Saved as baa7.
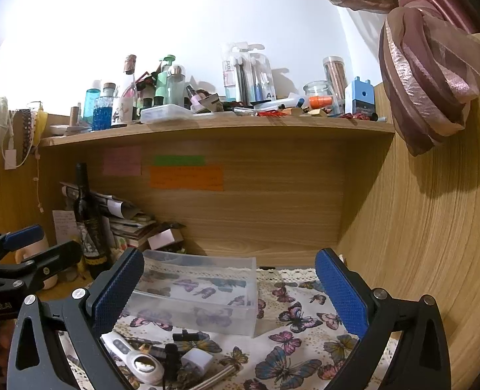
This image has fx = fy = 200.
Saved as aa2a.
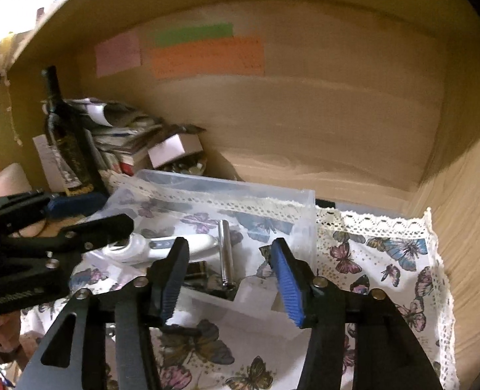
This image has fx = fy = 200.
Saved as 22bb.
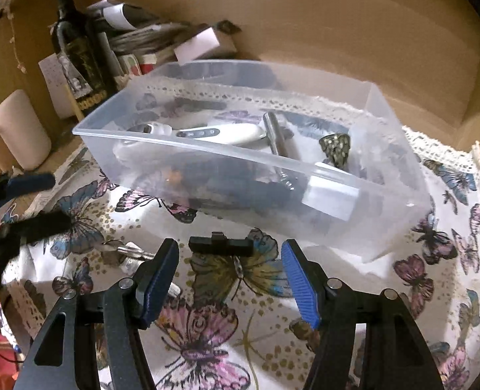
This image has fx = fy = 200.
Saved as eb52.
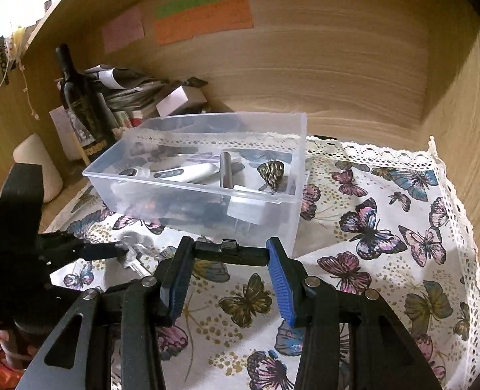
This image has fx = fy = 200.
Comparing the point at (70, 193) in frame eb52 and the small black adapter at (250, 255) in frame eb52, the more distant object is the point at (70, 193) in frame eb52.
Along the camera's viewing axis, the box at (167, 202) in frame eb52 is 7.2 in out.
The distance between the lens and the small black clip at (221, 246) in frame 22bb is 5.2 in.
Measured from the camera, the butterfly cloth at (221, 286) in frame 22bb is 4.9 in away.
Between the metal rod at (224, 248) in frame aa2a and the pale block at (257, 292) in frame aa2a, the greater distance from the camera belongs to the metal rod.
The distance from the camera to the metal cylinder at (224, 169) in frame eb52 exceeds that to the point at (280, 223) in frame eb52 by 4.6 in.
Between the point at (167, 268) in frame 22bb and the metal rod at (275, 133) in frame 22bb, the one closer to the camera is the point at (167, 268) in frame 22bb.
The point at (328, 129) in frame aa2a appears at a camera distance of 11.7 in.
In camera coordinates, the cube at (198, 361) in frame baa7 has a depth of 7.7 in.
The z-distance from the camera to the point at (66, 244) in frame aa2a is 3.0 in.
